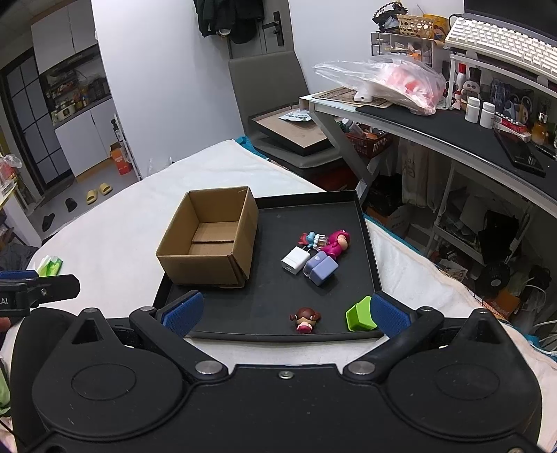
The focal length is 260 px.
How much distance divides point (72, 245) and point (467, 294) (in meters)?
1.122

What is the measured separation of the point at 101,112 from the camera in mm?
2112

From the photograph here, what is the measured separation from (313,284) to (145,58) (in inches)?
71.87

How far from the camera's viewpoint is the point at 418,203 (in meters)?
0.803

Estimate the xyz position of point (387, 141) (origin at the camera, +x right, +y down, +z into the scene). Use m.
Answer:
(0.365, -0.317, 0.845)

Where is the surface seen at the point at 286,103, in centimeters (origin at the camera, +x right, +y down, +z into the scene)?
(0.1, -62.3, 117.6)

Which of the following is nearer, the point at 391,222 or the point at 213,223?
the point at 213,223

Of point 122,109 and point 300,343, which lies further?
point 122,109

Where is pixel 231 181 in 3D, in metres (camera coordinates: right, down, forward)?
(-0.172, -0.152, 0.793)

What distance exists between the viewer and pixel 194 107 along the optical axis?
1710 millimetres

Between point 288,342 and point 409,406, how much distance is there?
14.95 inches

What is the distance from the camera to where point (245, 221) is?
502 mm

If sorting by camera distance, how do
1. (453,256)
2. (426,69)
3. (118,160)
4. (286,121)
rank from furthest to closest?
(118,160)
(286,121)
(453,256)
(426,69)

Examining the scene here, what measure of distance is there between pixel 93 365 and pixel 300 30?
142.7 centimetres

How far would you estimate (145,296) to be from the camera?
49.3cm

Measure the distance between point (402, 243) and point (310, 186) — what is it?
0.969 feet

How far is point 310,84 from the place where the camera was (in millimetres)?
1202

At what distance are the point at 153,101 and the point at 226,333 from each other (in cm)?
175.4

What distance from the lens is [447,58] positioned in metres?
0.562

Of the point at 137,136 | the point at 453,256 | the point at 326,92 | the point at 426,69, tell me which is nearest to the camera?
the point at 426,69

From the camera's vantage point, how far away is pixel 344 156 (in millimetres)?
841

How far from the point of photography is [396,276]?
45.3 centimetres
